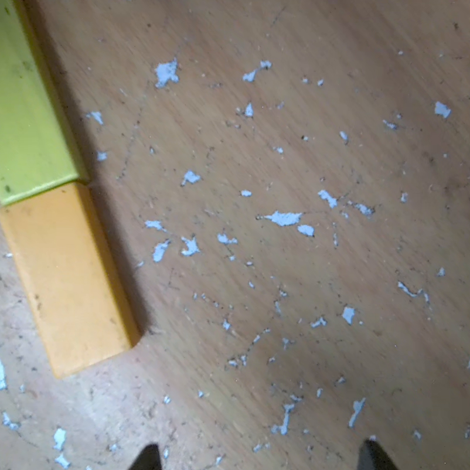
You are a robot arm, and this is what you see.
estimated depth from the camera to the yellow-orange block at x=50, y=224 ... 139mm
